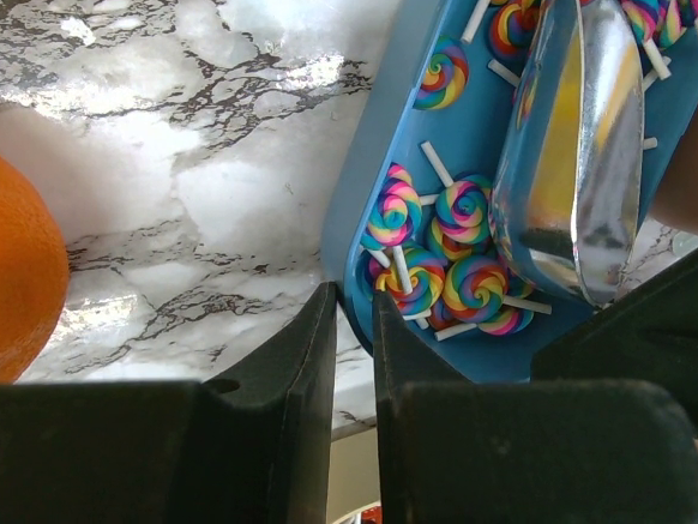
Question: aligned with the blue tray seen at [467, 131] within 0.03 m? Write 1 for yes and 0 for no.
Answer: 0

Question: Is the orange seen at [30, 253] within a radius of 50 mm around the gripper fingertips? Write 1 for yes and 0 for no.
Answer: 0

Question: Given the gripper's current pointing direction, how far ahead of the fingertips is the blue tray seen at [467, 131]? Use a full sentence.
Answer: The gripper's remaining advance to be level with the blue tray seen at [467, 131] is 5.8 cm.

